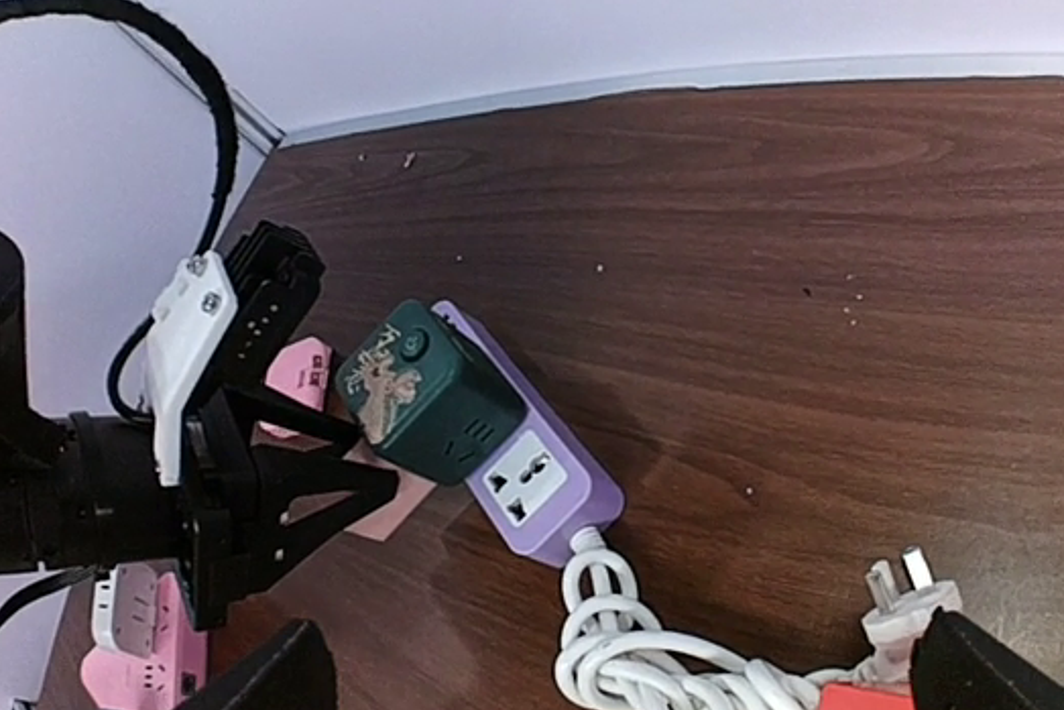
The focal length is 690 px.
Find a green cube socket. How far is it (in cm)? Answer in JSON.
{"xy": [434, 405], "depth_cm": 27.0}
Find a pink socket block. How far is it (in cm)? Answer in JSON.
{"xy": [149, 686], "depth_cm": 33.7}
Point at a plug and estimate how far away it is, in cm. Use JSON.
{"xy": [900, 615], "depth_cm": 19.7}
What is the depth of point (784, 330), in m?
0.31
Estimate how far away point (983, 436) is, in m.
0.25
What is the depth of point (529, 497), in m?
0.29
